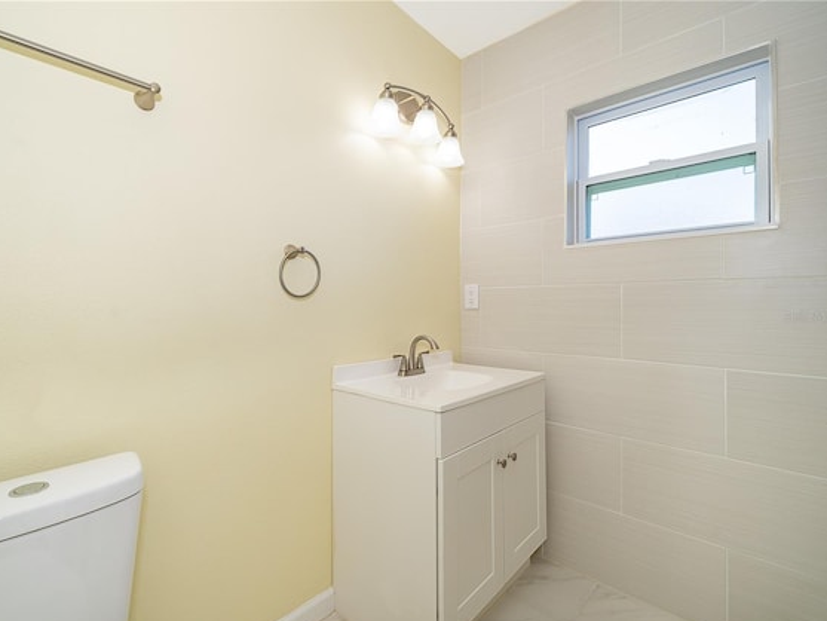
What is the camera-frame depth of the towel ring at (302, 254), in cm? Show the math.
Edge pixels: (299, 246), (299, 299)
Real size across the view: about 17.7 cm
Size in the image = 299 - 246 = 53 px
Focal length: about 390 px
Depth = focal length * real size / size in the image = 390 * 17.7 / 53 = 130.2 cm
